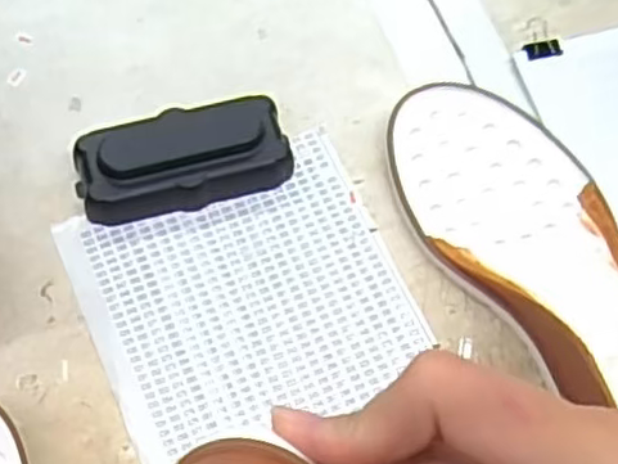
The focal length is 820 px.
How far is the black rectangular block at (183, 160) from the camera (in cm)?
42.3
